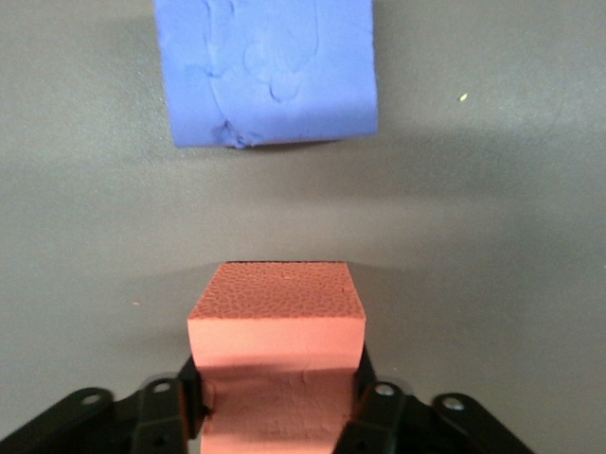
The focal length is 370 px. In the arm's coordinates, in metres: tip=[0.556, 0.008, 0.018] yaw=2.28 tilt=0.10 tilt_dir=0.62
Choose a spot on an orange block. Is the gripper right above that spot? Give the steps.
Orange block: pixel (276, 356)
Going straight down, the gripper lands at: (282, 369)
Gap right in the image ≈ 0.003 m
Gap up in the image ≈ 0.029 m
Image right, in the arm's axes = (cos(yaw), sin(yaw)) = (cos(2.28), sin(2.28)) = (-0.651, 0.759)
Image up, in the arm's axes = (-sin(yaw), cos(yaw)) = (-0.759, -0.651)
Move = gap right · image right + gap up · image up = 0.003 · (-0.651, 0.759) + 0.029 · (-0.759, -0.651) = (-0.024, -0.017) m
Goal = tip + move = (0.556, 0.008) + (-0.024, -0.017) = (0.532, -0.009) m
Distance to move = √((-0.024)² + (-0.017)²) = 0.029 m
Lined up (within 0.02 m)? 0.029 ≥ 0.02, so no
